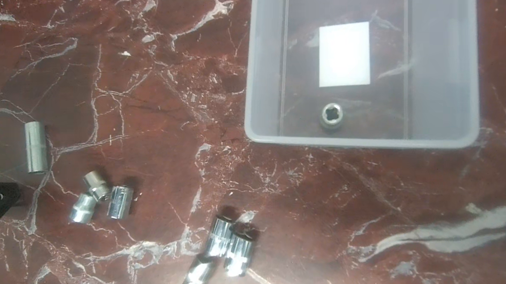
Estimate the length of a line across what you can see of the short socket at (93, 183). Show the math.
Real size ≈ 2.8 cm
Opposite edges: (87, 174), (106, 199)
Size in the image = sqrt((106 - 87)^2 + (199 - 174)^2) = 31 px
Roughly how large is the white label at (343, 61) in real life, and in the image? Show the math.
Real size ≈ 4.5 cm
Opposite edges: (343, 24), (344, 85)
Size in the image = sqrt((344 - 343)^2 + (85 - 24)^2) = 61 px
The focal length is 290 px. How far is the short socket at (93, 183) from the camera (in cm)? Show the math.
Depth = focal length * real size / size in the image = 290 * 2.8 / 31 = 26.2 cm
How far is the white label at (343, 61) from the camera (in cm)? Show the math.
Depth = focal length * real size / size in the image = 290 * 4.5 / 61 = 21.4 cm
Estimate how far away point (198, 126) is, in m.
0.250
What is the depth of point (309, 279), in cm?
21.1
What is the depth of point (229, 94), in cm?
24.5
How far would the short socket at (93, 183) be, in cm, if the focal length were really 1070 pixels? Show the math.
Depth = focal length * real size / size in the image = 1070 * 2.8 / 31 = 96.6 cm
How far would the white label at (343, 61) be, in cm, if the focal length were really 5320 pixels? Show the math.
Depth = focal length * real size / size in the image = 5320 * 4.5 / 61 = 392.5 cm
